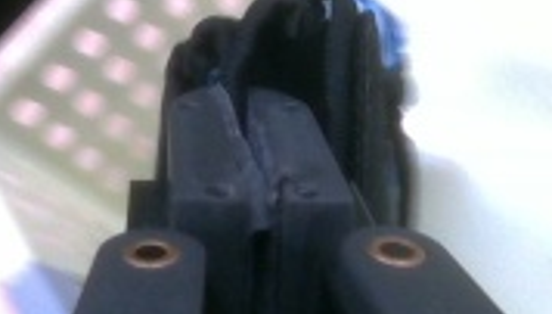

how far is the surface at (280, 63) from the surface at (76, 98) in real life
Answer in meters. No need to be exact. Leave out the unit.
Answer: 0.13
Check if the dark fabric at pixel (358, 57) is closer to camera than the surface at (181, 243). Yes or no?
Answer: No.
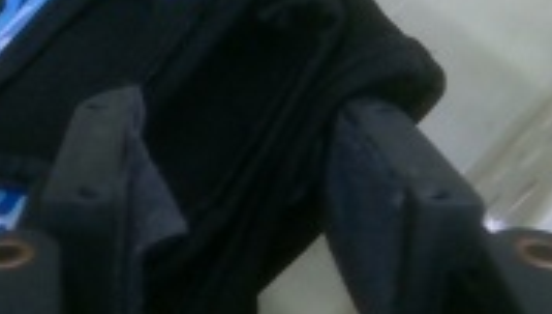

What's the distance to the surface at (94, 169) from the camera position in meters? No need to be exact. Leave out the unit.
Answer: 0.07
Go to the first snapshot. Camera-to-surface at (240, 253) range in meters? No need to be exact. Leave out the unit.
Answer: 0.08
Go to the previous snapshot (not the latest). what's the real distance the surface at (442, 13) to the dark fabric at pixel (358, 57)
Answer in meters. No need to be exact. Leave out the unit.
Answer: 0.15
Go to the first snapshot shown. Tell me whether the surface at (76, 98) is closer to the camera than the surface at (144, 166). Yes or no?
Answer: Yes.
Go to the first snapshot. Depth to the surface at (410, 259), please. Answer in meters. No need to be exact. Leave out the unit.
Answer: 0.07
